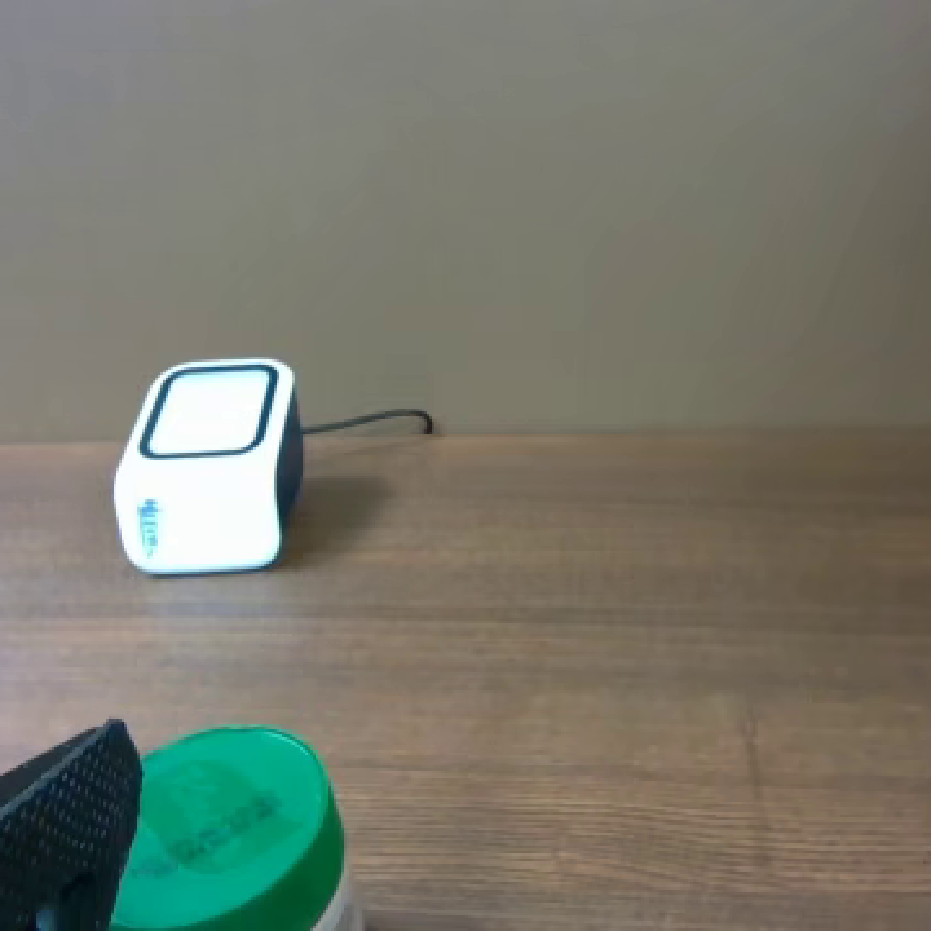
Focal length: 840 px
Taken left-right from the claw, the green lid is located 8 cm left.
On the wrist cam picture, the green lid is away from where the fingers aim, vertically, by 10 cm down.
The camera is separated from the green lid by 20 cm.
